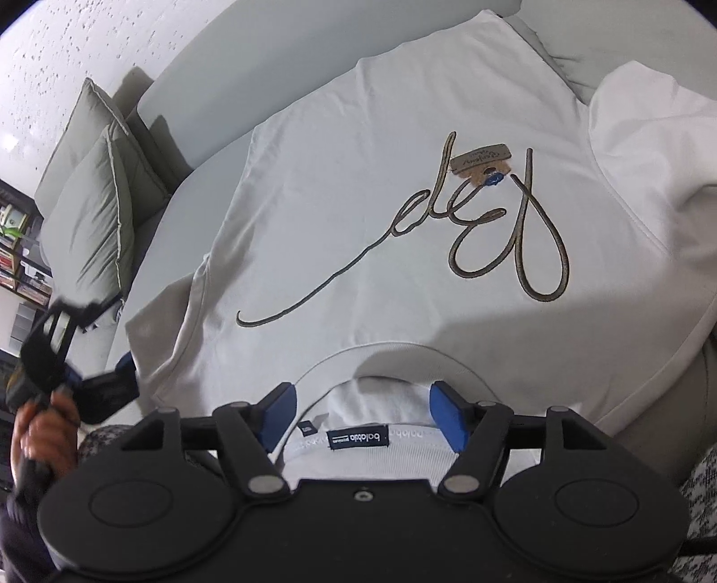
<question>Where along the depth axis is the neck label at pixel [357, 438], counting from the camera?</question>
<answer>approximately 0.170 meters</answer>
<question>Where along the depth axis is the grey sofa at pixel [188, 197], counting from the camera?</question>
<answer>approximately 0.585 meters</answer>
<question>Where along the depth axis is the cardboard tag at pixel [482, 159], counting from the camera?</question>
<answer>approximately 0.227 meters</answer>
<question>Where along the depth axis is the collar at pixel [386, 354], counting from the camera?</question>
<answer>approximately 0.186 meters</answer>
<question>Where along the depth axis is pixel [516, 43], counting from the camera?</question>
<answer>approximately 0.282 meters</answer>
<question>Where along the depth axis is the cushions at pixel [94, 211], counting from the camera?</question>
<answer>approximately 0.564 meters</answer>
